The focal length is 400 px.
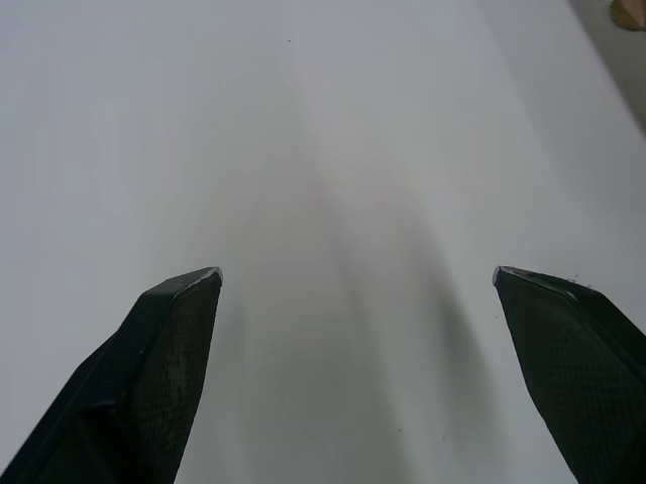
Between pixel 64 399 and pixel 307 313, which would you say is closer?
pixel 64 399

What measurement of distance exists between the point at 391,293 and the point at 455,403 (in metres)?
0.038

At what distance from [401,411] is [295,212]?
0.075 metres

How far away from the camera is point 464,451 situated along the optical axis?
113 mm

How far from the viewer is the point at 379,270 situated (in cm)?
13.5

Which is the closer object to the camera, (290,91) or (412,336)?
(412,336)

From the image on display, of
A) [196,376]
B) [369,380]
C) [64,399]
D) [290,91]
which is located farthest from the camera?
[290,91]

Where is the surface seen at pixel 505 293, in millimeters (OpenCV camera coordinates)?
(44, 13, 96)

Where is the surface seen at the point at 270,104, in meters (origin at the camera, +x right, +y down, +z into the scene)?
(-0.022, -0.056, 0.162)

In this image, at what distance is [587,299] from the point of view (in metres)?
0.071

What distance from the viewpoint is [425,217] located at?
140 millimetres

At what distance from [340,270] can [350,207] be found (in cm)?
2.4

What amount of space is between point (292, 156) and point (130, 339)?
103 millimetres

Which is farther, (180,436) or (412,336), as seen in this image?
(412,336)

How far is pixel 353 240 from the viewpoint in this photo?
5.50 inches

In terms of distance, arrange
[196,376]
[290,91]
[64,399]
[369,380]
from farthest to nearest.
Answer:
1. [290,91]
2. [369,380]
3. [196,376]
4. [64,399]

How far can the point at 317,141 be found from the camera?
6.09 inches

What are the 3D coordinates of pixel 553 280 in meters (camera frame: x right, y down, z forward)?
(0.047, 0.008, 0.081)

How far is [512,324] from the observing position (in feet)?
0.306

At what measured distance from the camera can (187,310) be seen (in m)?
0.078

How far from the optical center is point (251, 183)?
5.90 inches

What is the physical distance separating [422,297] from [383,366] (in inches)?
1.01

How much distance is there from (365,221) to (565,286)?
75mm
